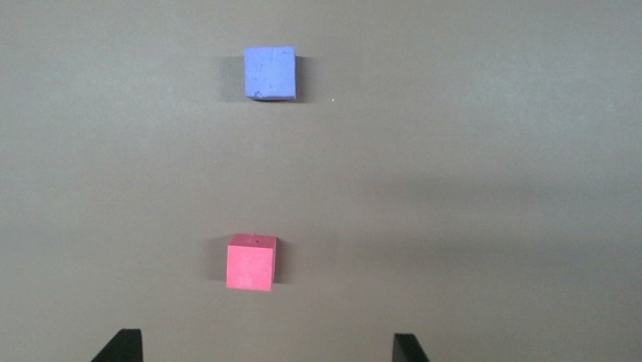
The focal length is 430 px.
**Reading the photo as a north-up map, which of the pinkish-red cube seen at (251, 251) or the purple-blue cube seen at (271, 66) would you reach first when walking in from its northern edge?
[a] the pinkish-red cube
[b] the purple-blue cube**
b

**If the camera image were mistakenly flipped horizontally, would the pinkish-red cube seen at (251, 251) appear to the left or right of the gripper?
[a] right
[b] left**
a

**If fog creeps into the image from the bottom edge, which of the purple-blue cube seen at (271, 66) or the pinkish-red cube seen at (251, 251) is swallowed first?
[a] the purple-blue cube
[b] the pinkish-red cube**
b

